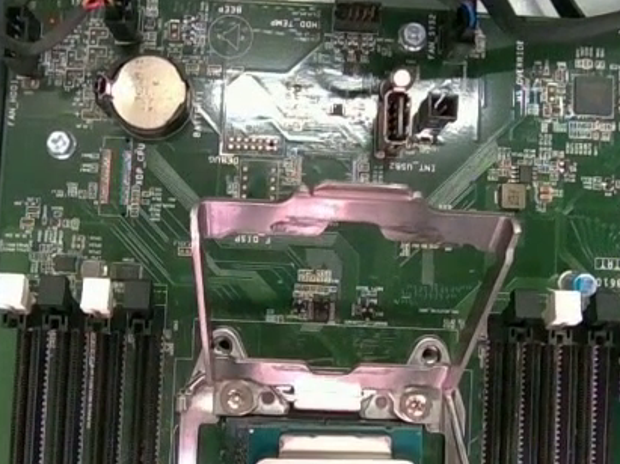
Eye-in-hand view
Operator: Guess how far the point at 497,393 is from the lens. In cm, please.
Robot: 15.9 centimeters
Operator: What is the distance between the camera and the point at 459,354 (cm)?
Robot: 16.1 centimeters
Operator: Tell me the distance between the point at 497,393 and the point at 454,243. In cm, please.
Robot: 4.2 centimeters
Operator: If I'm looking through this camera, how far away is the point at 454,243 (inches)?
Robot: 6.5 inches
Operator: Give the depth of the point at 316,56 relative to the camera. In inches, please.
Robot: 6.6 inches
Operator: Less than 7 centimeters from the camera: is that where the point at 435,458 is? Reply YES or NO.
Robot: NO
